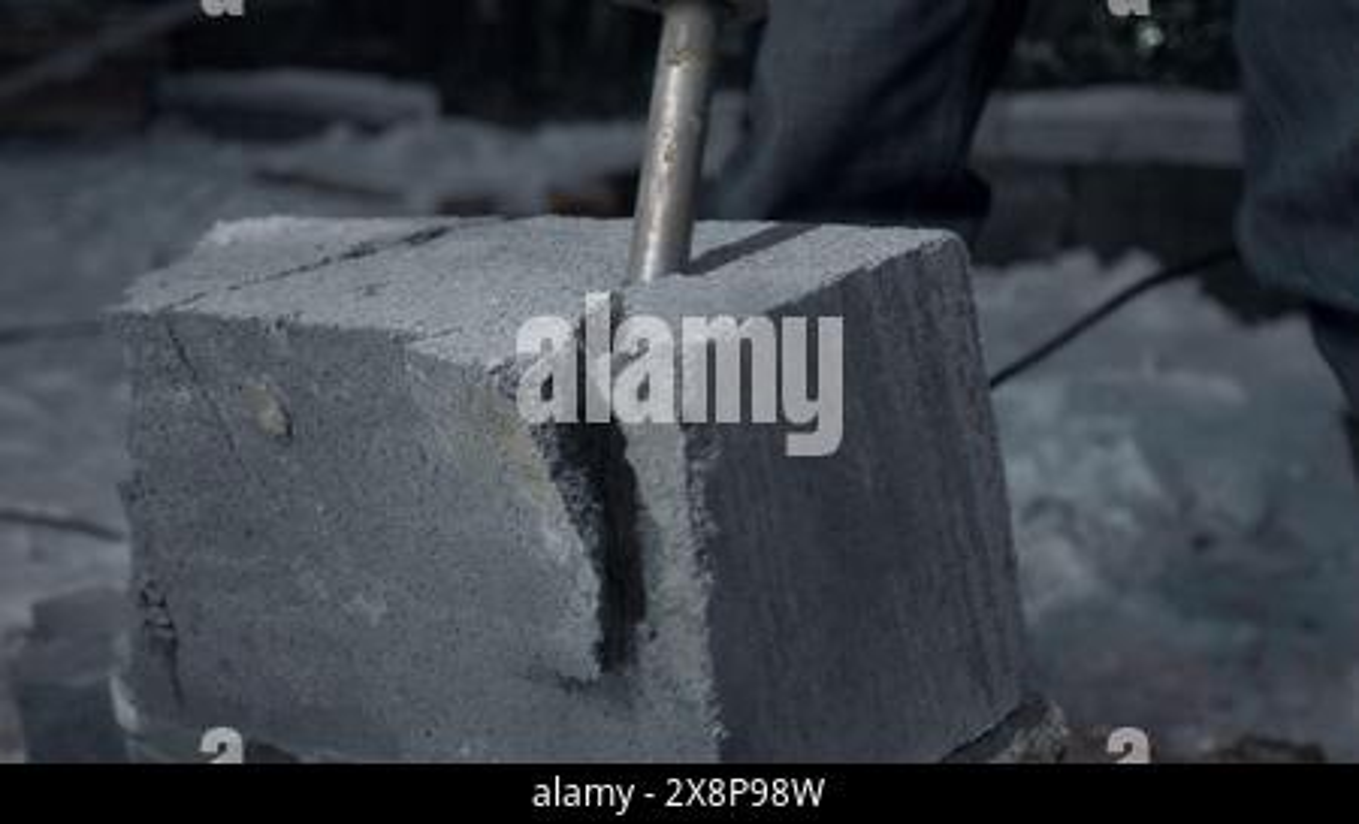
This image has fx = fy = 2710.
How far off is the cracked concrete block at (551, 538) from whoever took this picture? Report lengths in millimetres.
=> ~1126 mm.
Okay, and how long is the cracked concrete block at (551, 538)? Report lengths in millimetres.
=> ~380 mm.
